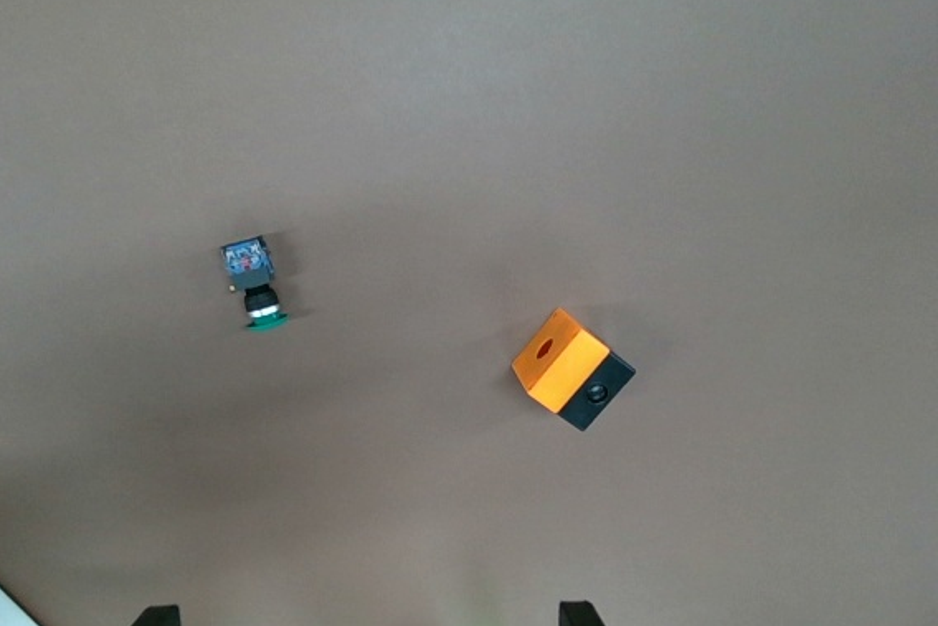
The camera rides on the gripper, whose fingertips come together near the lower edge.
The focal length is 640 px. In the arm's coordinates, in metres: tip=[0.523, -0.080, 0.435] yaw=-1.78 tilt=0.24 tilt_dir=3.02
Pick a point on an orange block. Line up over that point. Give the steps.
Orange block: pixel (562, 354)
Spot straight below the gripper: (384, 274)
Error right in the picture ~ 0.148 m
Error up in the picture ~ -0.057 m
Picture right, in the arm's axes = (cos(yaw), sin(yaw)) = (cos(-1.78), sin(-1.78)) = (-0.208, -0.978)
Picture up, in the arm's axes = (-sin(yaw), cos(yaw)) = (0.978, -0.208)
Move = error right * picture right + error up * picture up = 0.148 * (-0.208, -0.978) + (-0.057) * (0.978, -0.208) = (-0.087, -0.133) m
New position = tip + move = (0.523, -0.080) + (-0.087, -0.133) = (0.436, -0.213) m
Length of the move = sqrt((-0.087)**2 + (-0.133)**2) = 0.159 m
Lined up before moving (within 0.02 m)? 0.159 >= 0.02, so no
